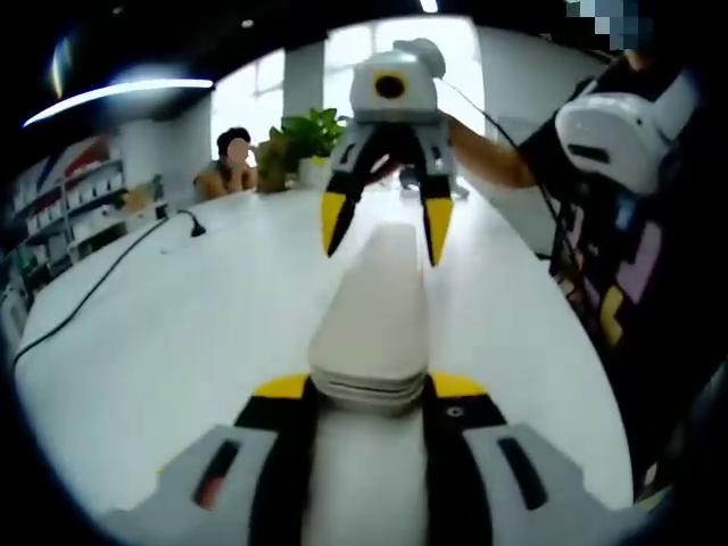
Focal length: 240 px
the point at (224, 386) z distance from camera: 11 cm.
the point at (266, 98) vs the point at (388, 437) farther: The point at (266, 98).
measured depth of the point at (520, 321): 16 cm.
the point at (538, 225) depth from viewpoint: 202 cm.
